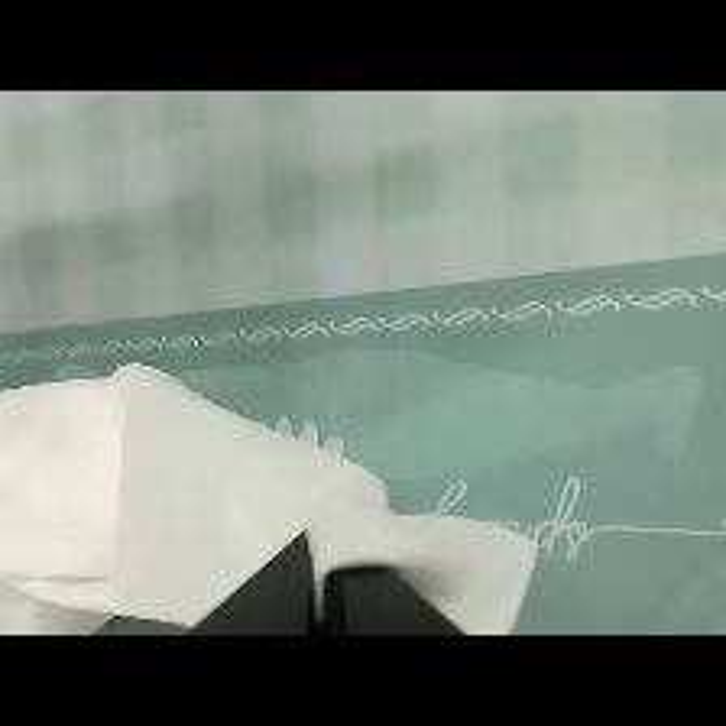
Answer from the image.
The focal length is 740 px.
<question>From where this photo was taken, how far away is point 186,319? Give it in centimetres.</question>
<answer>52.4 centimetres.</answer>
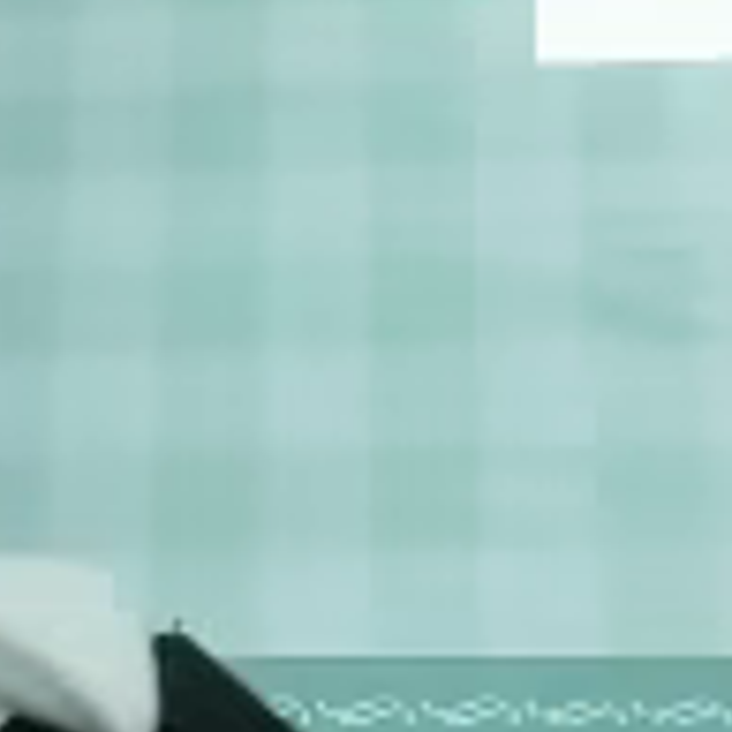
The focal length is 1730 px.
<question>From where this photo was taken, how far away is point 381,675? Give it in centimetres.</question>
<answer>60.0 centimetres.</answer>
